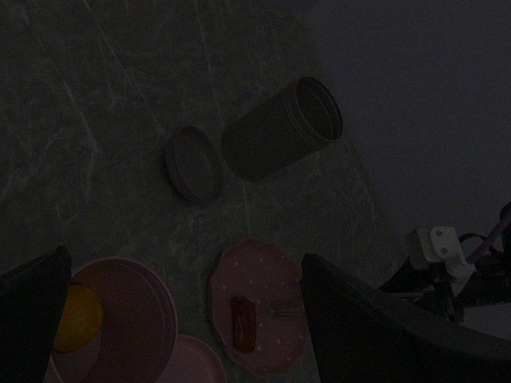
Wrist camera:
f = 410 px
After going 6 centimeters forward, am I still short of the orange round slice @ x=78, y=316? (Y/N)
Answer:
Y
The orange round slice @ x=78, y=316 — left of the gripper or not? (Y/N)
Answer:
Y
